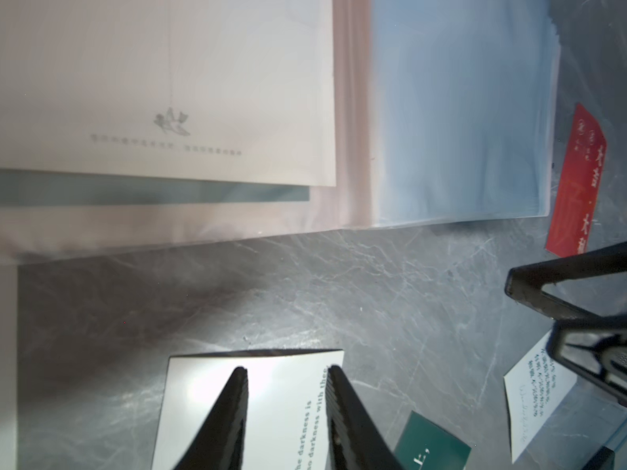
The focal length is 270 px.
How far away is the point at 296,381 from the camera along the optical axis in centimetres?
14.1

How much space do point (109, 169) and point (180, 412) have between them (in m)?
0.098

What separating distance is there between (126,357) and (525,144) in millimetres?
313

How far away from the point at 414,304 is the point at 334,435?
118mm

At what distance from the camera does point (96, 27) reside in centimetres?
8.5

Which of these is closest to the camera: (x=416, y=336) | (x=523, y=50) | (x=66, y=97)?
(x=66, y=97)

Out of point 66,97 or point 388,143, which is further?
point 388,143

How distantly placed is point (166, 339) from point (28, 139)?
0.083 meters

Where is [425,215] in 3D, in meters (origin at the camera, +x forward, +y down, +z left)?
(0.183, -0.012, -0.073)

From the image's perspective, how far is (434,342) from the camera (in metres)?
0.201

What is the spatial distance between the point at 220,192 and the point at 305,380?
10.1cm

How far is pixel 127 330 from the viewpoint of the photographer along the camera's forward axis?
99 mm

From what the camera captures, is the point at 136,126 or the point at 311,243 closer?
the point at 136,126

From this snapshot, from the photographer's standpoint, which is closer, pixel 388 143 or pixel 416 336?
pixel 388 143

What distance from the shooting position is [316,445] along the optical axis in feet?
0.500

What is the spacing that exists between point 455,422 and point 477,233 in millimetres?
140

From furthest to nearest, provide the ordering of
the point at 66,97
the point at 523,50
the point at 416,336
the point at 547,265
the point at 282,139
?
the point at 523,50
the point at 416,336
the point at 547,265
the point at 282,139
the point at 66,97

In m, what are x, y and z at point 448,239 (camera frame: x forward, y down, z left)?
(0.198, 0.003, -0.094)

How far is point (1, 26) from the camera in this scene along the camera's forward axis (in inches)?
2.88

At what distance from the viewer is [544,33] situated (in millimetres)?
240

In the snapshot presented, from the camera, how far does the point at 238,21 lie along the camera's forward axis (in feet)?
0.354

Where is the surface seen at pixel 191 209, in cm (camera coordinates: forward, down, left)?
(10.7, -1.0, 5.2)

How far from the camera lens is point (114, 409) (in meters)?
0.099
